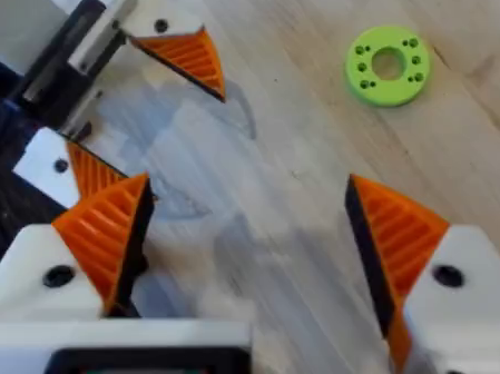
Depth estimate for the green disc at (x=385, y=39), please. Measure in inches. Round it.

17

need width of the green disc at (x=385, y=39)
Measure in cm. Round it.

9

